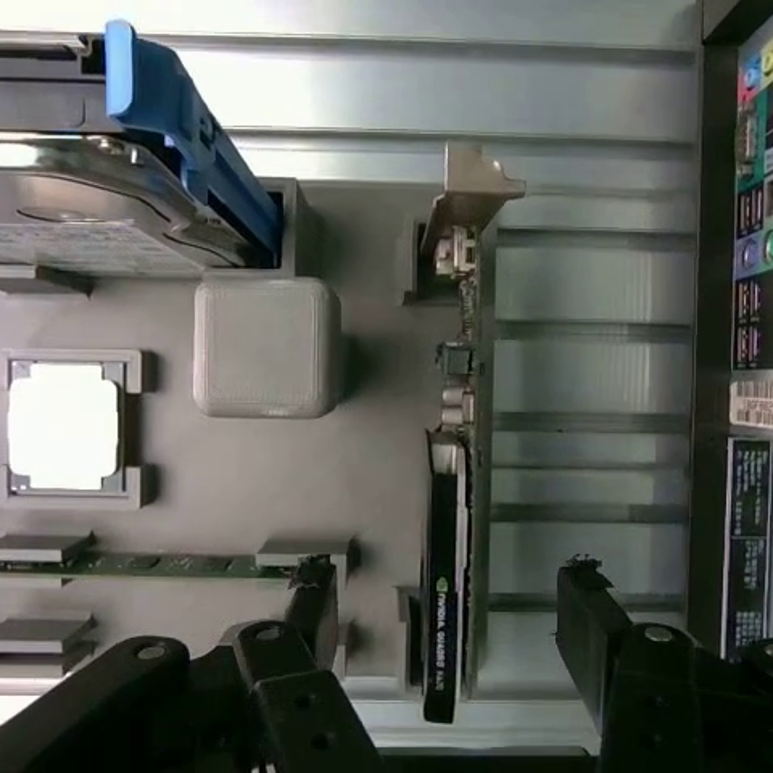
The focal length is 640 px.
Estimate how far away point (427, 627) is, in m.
0.198
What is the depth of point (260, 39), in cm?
27.0
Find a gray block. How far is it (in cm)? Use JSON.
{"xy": [264, 347], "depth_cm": 12.8}
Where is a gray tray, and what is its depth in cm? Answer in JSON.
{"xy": [364, 289], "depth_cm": 26.8}
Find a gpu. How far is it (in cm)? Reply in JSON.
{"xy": [448, 500], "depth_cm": 19.4}
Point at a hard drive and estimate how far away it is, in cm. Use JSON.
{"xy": [44, 202], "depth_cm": 14.6}
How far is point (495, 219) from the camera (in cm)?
27.3
